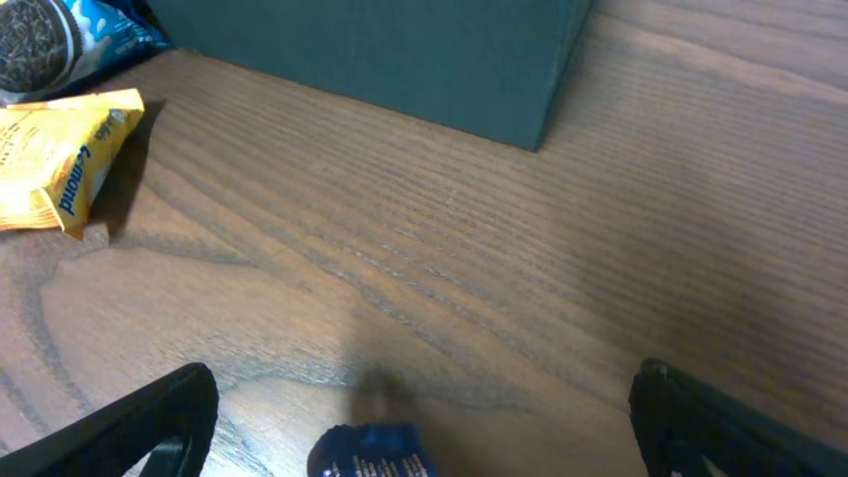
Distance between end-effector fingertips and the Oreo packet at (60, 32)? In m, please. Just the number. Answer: 0.236
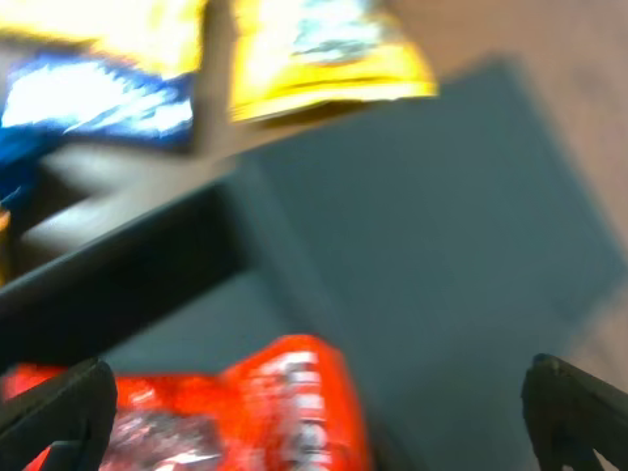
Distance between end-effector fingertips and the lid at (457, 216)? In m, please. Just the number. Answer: 0.215
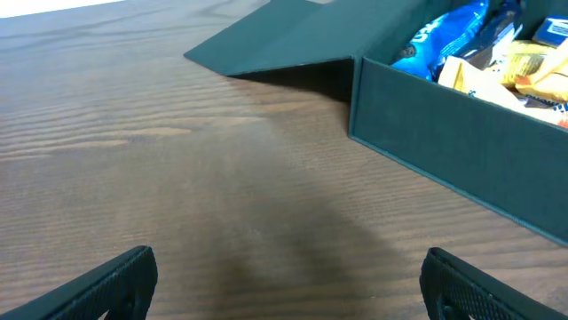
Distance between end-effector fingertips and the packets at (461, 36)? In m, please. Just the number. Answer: 0.268
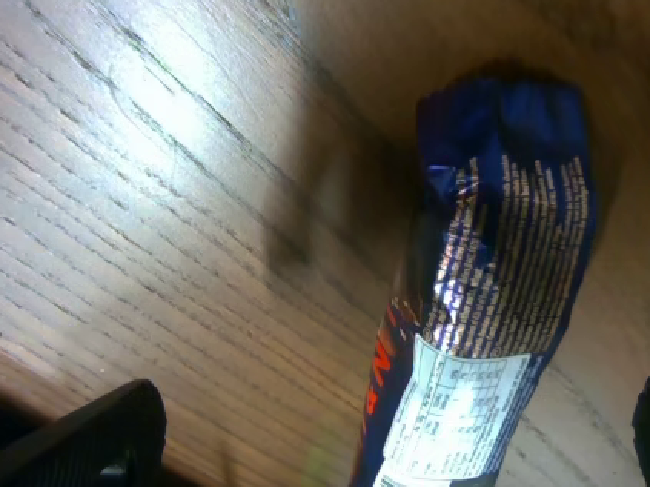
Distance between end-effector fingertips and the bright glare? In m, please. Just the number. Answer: 0.083
